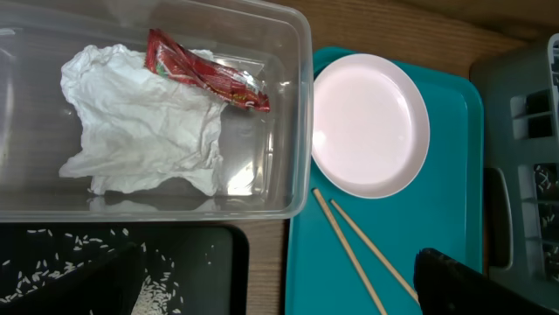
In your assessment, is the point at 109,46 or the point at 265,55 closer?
the point at 109,46

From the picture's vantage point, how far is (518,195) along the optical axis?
402mm

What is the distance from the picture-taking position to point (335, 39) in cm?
38.5

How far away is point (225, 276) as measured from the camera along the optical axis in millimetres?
316

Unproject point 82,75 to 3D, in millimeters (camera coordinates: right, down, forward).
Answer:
(-177, -74, 251)

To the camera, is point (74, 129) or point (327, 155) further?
point (327, 155)

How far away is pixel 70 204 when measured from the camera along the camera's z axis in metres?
0.267

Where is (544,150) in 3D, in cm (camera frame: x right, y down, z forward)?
(35.7, -1.2, 38.0)

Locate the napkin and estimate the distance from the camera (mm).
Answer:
(140,131), 273 mm

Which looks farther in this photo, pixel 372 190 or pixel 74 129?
pixel 372 190

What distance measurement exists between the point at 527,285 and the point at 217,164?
0.448 meters

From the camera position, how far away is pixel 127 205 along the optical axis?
0.273 meters

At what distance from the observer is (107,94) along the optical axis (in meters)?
0.259

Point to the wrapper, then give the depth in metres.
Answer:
(205,74), 0.294 metres

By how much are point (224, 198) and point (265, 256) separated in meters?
0.085

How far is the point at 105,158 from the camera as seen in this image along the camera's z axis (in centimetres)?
27.2

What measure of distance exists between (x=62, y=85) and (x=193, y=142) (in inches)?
4.86

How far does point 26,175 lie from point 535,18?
71.3 centimetres

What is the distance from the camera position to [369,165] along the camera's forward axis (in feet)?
1.246
